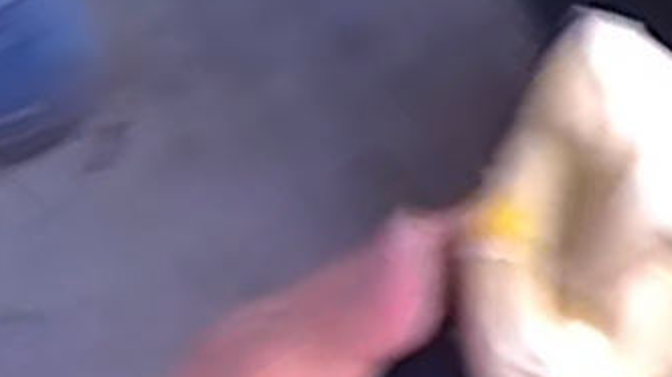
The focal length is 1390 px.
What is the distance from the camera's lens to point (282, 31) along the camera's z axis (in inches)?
66.43

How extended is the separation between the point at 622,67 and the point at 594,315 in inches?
2.26

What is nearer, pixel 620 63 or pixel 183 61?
pixel 620 63

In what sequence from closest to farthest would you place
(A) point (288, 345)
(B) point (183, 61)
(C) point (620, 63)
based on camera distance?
(C) point (620, 63), (A) point (288, 345), (B) point (183, 61)

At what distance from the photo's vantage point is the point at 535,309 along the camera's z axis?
30.5 centimetres

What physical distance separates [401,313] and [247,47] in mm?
1405

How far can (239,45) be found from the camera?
1.698 metres

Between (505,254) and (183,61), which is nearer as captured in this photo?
(505,254)

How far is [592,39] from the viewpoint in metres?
0.287

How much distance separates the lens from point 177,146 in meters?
1.725

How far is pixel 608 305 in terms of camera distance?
308 mm

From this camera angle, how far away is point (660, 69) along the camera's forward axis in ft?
0.941

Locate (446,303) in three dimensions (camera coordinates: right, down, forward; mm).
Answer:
(25, 26, 312)

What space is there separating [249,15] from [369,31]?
0.487 ft

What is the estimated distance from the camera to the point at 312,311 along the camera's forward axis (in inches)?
13.11

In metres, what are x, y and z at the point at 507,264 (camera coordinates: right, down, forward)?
(0.037, 0.017, 0.303)

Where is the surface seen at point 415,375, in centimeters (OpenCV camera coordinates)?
(1.9, 4.4, 32.9)

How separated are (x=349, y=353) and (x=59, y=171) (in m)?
1.442

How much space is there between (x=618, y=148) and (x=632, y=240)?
0.062 feet

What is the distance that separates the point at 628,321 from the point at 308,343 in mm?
73

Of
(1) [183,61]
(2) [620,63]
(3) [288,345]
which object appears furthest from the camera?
(1) [183,61]

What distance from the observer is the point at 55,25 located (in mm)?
1472
